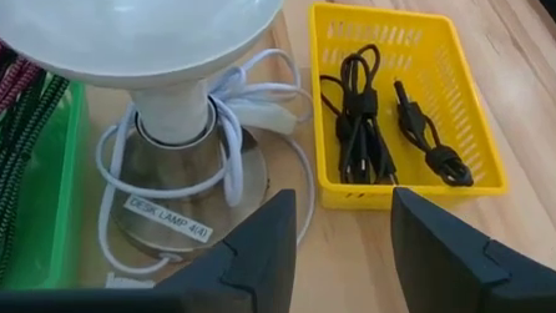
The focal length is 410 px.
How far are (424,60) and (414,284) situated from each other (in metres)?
0.266

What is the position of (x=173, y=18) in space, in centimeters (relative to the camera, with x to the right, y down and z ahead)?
(-2.9, -3.9, 11.4)

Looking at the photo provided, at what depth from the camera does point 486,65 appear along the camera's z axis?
1.165 feet

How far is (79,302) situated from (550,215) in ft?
1.073

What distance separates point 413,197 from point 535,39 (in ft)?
1.265

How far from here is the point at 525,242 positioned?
26.8 cm

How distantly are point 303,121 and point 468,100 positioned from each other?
11.6 centimetres

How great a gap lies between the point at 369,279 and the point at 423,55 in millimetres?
181

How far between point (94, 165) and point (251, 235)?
0.737 ft

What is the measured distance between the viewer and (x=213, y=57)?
0.378 feet

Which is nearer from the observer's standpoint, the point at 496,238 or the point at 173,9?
the point at 173,9

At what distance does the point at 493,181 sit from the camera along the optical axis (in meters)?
0.231

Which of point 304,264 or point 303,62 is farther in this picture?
point 303,62

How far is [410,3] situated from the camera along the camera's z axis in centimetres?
39.2

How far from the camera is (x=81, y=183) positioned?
241 mm

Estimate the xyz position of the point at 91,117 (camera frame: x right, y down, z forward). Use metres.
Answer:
(-0.129, -0.027, 0.290)

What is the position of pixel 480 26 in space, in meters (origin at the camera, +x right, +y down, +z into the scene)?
(0.203, -0.129, 0.383)

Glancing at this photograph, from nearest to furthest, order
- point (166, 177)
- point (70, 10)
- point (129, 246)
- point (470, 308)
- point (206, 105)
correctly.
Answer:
point (470, 308) → point (70, 10) → point (206, 105) → point (166, 177) → point (129, 246)

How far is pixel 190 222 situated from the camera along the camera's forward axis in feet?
0.781

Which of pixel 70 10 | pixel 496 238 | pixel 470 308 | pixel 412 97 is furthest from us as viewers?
pixel 412 97

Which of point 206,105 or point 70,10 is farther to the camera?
point 206,105

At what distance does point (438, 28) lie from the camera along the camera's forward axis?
300 millimetres

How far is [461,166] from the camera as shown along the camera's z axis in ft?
0.765
